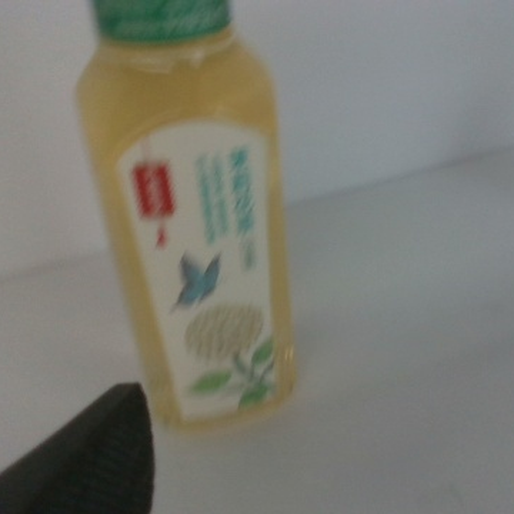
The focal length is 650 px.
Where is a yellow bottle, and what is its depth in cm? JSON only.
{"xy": [174, 86], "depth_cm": 19.6}
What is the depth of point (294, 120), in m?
0.384
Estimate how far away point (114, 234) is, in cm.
21.6
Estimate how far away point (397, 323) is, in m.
0.326
